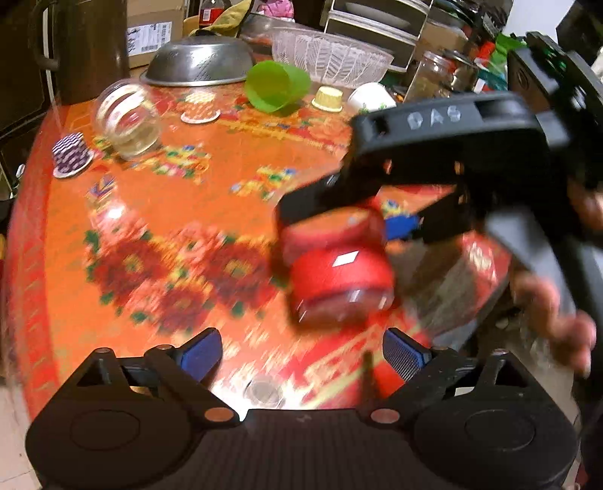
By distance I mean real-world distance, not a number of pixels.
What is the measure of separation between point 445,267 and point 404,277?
5.5cm

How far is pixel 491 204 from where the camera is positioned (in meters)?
0.113

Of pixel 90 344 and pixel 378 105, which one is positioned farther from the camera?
pixel 378 105

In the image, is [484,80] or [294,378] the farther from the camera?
[484,80]

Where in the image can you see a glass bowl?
[328,56]

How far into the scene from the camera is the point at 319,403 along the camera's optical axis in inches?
5.90

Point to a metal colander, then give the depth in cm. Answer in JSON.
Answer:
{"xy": [199, 62], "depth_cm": 36.0}

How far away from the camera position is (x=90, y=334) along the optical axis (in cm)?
13.8

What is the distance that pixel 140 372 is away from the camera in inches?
3.27

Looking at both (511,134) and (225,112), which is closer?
(511,134)

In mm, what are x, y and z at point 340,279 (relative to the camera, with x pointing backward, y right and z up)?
(-134, 19, -6)

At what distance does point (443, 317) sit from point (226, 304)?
0.546ft

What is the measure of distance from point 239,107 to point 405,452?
40.6cm

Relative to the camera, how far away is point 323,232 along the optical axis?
0.462ft

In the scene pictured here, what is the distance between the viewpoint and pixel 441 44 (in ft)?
2.131

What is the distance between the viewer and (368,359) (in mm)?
172

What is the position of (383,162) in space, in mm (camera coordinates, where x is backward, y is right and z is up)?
(-98, 31, 39)

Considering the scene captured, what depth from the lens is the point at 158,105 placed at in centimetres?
31.7
